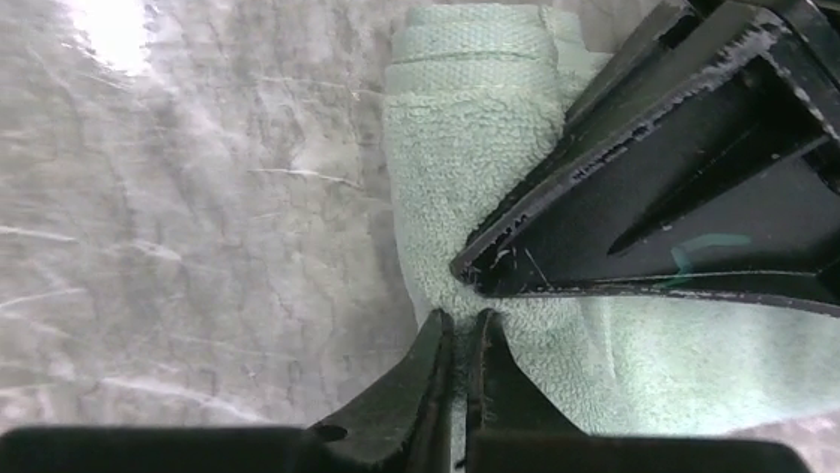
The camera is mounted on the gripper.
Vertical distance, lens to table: 16.2 cm
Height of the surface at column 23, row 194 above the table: 0.0 cm
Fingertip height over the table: 2.7 cm
